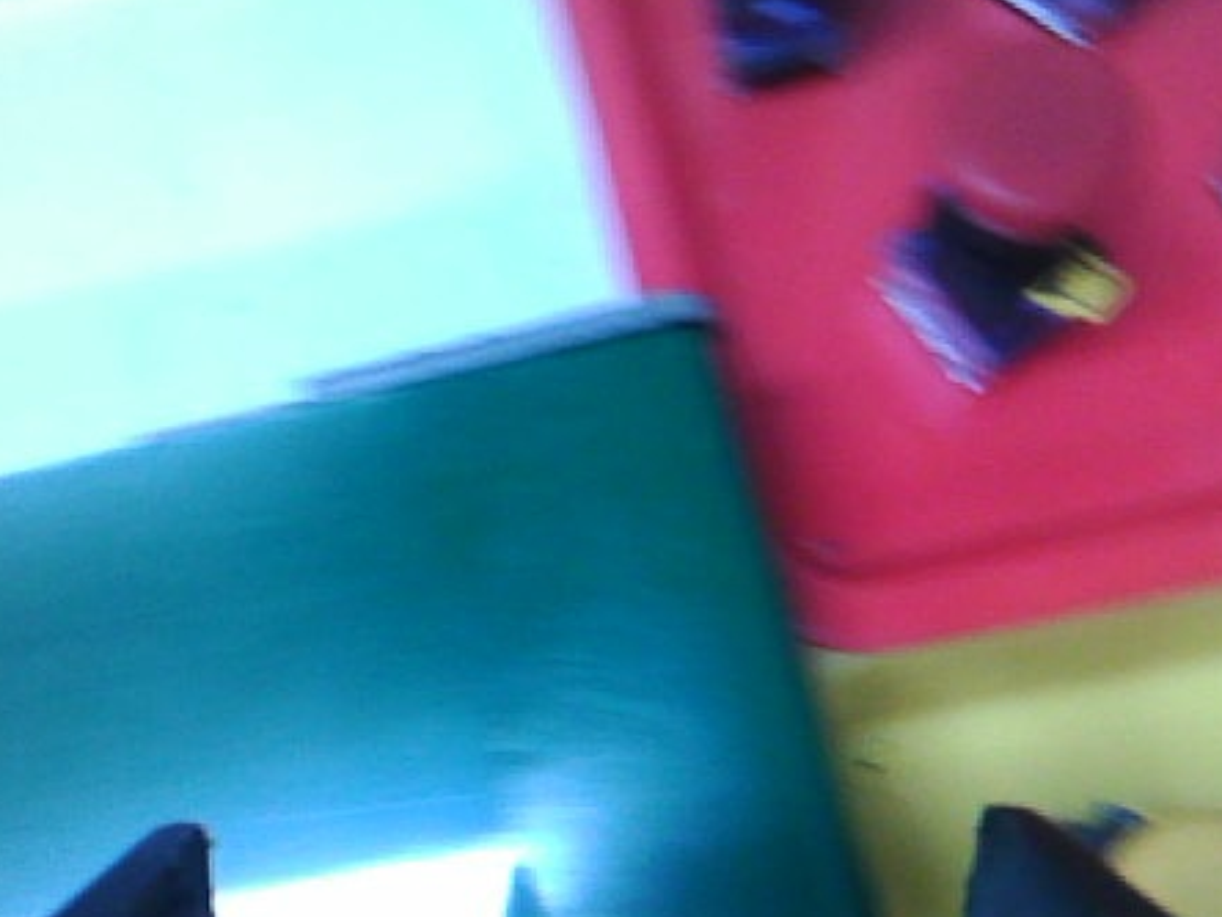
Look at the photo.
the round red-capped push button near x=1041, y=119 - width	3.3 cm
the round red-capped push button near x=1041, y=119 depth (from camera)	24.8 cm
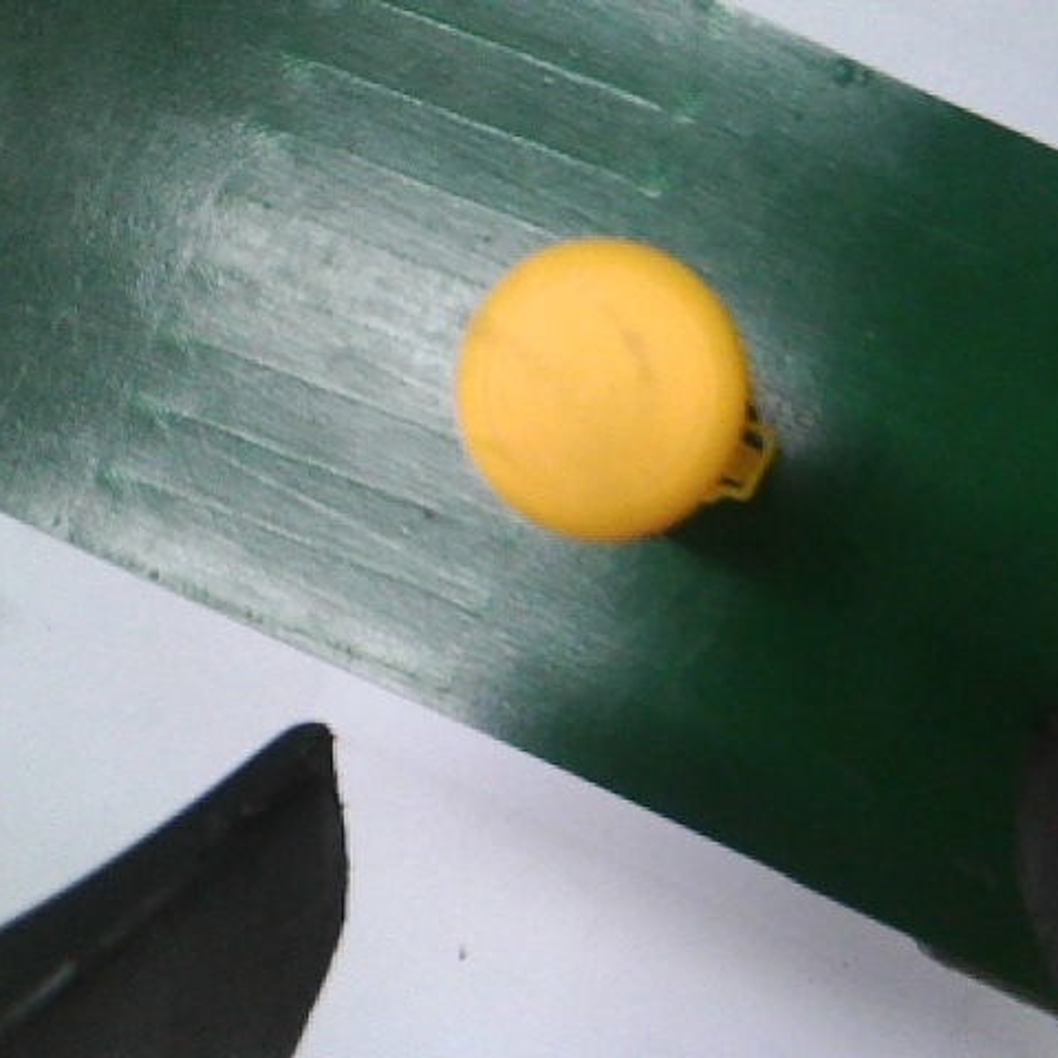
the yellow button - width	2.9 cm
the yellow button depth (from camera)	10.4 cm
